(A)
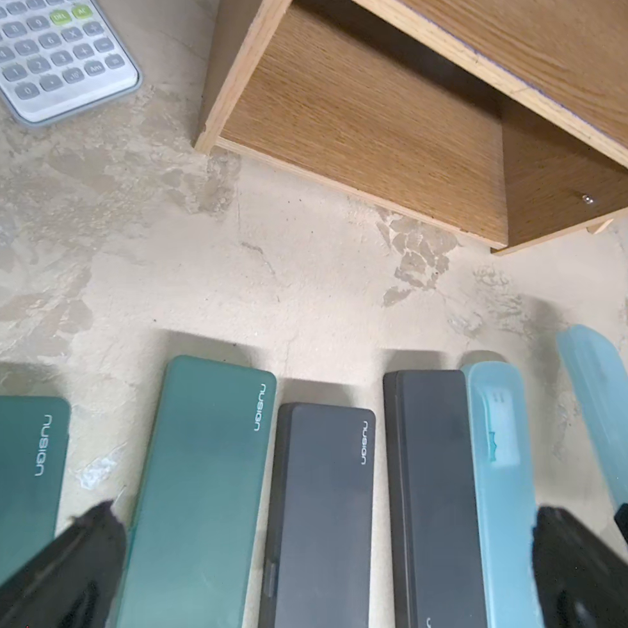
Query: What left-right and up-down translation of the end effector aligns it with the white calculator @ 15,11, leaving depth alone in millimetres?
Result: 187 mm to the left, 109 mm up
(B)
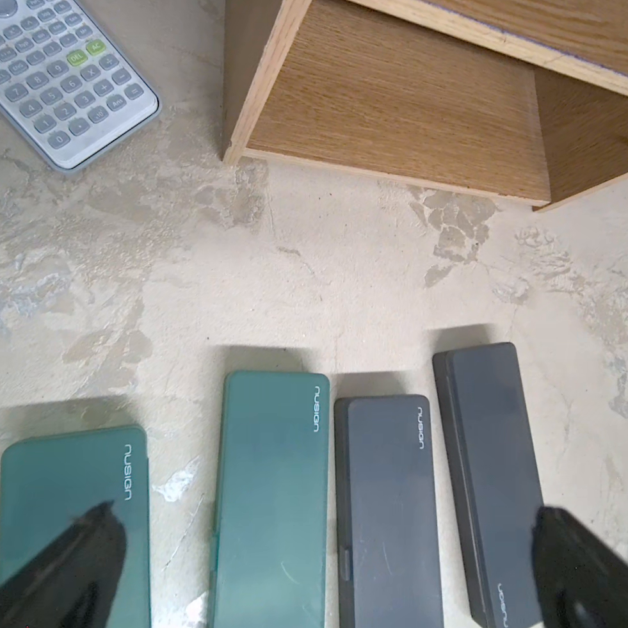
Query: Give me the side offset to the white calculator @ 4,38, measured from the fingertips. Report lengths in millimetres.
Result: 194 mm to the left
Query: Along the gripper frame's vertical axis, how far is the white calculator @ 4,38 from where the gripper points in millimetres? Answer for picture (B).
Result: 95 mm up
